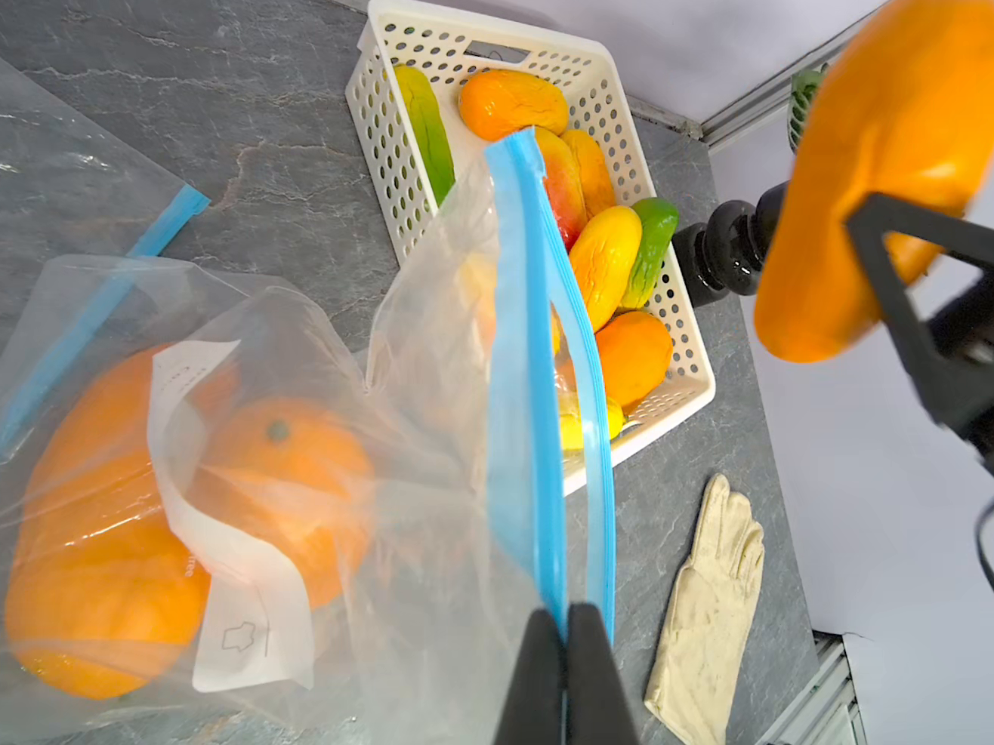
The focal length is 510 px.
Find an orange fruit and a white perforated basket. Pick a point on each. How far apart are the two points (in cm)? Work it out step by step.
Orange fruit: pixel (507, 100), depth ≈ 43.9 cm
White perforated basket: pixel (451, 44), depth ≈ 39.4 cm
Difference in the image plane ≈ 4.5 cm
Depth difference = 43.9 - 39.4 = 4.5 cm
Distance = sqrt(difference in the image plane^2 + depth difference^2) = sqrt(4.5^2 + 4.5^2) = 6.4 cm
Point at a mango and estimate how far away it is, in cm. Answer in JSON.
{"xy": [581, 144], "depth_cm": 49.2}
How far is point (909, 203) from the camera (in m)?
0.16
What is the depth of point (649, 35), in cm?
58.9
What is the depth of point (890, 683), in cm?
68.1
